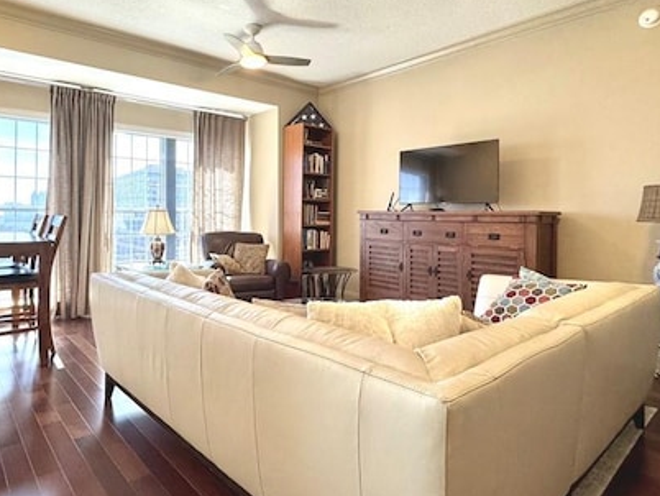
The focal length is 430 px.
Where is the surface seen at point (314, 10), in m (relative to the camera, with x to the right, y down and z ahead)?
(-0.15, -1.96, 3.44)

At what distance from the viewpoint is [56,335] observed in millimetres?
3599

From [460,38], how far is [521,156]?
1249 mm

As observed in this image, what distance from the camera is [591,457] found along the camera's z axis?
194 cm

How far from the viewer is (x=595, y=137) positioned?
12.5 ft

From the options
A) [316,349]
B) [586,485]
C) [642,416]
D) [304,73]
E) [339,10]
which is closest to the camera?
[316,349]

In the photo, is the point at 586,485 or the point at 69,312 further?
the point at 69,312

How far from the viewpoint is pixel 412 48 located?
4404 mm

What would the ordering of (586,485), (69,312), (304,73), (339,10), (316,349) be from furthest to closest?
(304,73), (69,312), (339,10), (586,485), (316,349)

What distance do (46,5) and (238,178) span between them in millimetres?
2990

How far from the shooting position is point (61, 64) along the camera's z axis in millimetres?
3431

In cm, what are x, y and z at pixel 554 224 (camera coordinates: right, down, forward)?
(173, -22, 383)

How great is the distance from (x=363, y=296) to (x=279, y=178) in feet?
5.95

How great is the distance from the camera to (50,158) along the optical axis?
393cm

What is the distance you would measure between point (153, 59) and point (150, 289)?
3.05m

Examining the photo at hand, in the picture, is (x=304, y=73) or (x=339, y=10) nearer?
(x=339, y=10)

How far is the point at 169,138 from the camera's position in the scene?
507cm

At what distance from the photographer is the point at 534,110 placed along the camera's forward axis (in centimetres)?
407

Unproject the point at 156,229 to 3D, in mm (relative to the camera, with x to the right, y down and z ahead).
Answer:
(-1768, -198, 4125)

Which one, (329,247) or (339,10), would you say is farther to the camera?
(329,247)

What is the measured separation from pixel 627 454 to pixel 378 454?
194 centimetres

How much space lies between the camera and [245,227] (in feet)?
19.1

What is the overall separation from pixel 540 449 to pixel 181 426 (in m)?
1.28
